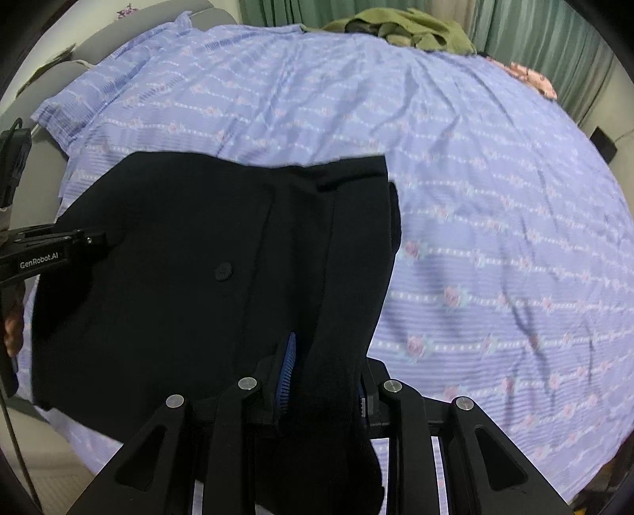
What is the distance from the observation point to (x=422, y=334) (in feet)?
0.704

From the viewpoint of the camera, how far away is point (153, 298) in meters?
0.157

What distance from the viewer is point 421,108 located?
33.0 cm

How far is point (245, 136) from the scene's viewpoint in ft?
1.014

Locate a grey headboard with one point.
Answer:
(118,31)

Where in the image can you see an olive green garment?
[403,28]

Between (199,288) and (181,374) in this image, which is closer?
(181,374)

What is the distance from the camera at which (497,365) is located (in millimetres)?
192

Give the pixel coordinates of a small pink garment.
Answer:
(531, 77)

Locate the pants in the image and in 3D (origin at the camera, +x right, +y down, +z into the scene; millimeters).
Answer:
(178, 237), at (-118, -29, 178)

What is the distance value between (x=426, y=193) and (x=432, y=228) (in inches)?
1.99

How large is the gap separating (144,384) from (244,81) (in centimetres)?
50.8

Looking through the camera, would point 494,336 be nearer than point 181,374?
No

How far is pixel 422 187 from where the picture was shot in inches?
10.67

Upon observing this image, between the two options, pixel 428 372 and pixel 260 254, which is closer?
pixel 260 254

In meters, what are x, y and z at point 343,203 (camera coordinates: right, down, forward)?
(0.016, -0.047, 0.162)

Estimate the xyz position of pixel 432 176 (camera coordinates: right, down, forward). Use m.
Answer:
(0.144, -0.124, 0.275)

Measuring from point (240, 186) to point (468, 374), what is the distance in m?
0.278

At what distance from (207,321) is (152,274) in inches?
2.74

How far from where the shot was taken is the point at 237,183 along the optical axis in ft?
0.648

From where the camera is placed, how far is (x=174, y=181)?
0.637ft
